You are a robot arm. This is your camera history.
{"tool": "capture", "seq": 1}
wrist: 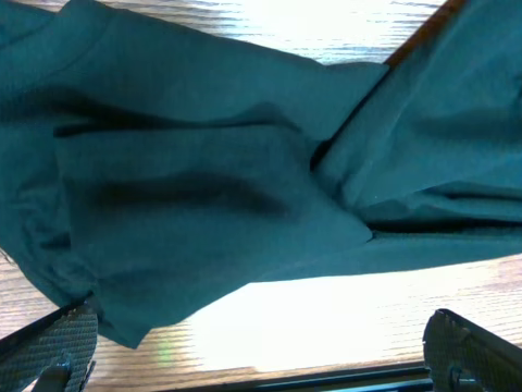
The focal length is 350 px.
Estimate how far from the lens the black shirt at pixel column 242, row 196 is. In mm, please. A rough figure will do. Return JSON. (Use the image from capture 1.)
{"result_mm": 215}

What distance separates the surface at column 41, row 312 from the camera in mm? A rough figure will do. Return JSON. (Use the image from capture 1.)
{"result_mm": 274}

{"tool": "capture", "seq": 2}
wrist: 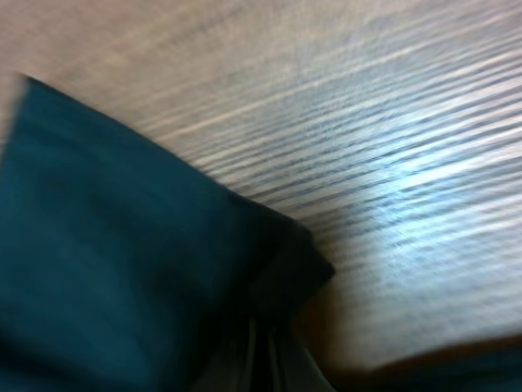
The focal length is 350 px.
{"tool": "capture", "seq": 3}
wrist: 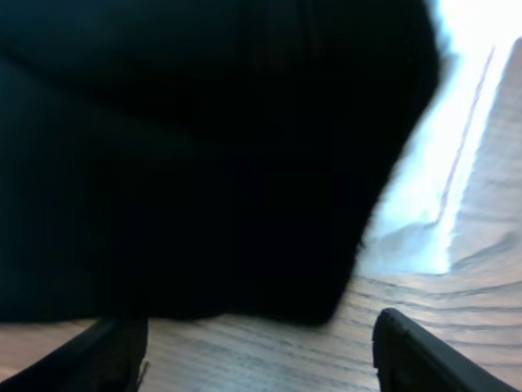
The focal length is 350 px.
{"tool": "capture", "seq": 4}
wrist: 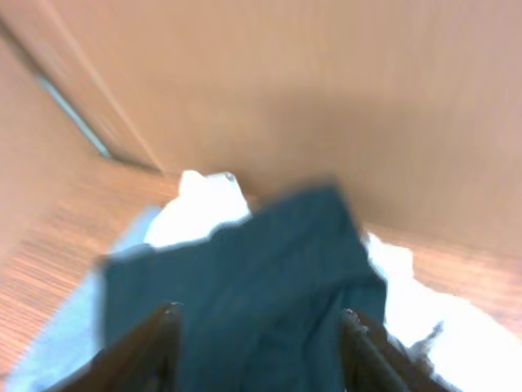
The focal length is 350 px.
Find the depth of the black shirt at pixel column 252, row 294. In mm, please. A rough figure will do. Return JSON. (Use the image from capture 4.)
{"result_mm": 211}

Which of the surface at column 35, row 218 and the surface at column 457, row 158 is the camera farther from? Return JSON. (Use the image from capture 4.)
{"result": "surface at column 35, row 218"}

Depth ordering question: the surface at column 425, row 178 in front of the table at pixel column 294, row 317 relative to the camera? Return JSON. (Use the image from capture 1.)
{"result": true}

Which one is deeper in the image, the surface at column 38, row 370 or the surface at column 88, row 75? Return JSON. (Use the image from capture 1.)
{"result": "surface at column 88, row 75"}

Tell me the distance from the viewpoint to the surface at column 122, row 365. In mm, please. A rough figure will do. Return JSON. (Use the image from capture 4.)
{"result_mm": 61}

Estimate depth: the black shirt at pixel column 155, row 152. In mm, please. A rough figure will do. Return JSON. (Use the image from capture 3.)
{"result_mm": 163}

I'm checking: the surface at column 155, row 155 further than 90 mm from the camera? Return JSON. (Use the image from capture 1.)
{"result": true}

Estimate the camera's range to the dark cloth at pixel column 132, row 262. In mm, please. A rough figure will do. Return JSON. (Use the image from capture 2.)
{"result_mm": 134}

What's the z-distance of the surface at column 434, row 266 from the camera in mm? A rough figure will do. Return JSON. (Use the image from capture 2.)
{"result_mm": 114}

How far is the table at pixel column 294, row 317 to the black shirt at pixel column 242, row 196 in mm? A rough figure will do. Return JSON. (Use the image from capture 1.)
{"result_mm": 144}

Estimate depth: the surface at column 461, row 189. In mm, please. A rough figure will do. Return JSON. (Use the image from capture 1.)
{"result_mm": 253}

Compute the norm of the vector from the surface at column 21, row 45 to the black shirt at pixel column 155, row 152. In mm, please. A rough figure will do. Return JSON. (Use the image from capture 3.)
{"result_mm": 86}

